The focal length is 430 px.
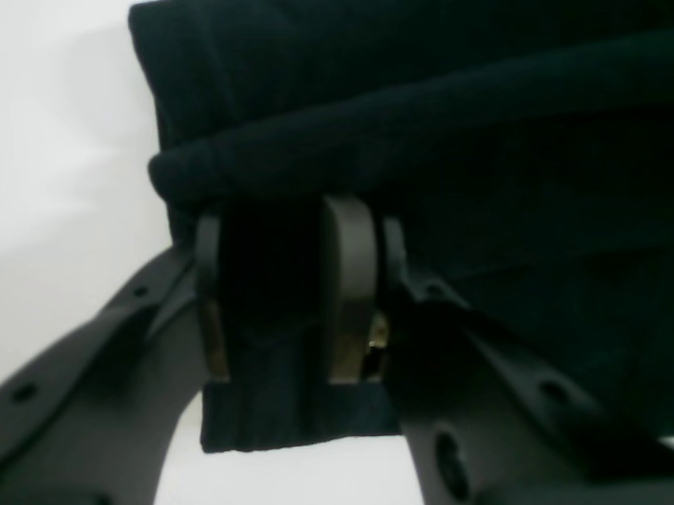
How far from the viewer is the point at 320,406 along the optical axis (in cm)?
13.1

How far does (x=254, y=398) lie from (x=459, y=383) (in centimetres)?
7.3

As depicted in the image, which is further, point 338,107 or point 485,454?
point 338,107

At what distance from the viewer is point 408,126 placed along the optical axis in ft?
0.35

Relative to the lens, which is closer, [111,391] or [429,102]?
[111,391]

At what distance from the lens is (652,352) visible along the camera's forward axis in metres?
0.14

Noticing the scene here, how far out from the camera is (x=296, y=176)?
108 millimetres

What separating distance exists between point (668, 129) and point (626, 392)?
7.8 centimetres

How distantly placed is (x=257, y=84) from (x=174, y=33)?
0.075 ft

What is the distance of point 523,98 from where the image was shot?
0.360 ft

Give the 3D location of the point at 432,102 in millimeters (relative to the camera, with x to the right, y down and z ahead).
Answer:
(23, -37, 107)

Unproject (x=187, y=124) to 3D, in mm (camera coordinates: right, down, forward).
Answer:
(-38, -33, 106)

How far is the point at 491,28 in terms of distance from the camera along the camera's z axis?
113 millimetres

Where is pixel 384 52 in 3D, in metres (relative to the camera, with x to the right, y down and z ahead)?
(0.012, -0.051, 0.111)

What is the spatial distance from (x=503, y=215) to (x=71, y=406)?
108mm

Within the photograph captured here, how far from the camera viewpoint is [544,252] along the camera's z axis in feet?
0.41

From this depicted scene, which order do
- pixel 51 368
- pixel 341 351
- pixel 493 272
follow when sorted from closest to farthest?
pixel 51 368, pixel 341 351, pixel 493 272

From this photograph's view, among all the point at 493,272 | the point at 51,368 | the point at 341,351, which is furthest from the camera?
the point at 493,272

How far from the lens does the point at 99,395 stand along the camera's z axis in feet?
0.19

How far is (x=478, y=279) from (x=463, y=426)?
6.3 centimetres

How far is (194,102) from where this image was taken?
0.10 m

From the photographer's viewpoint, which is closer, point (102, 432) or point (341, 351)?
point (102, 432)

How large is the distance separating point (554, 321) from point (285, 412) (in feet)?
0.28
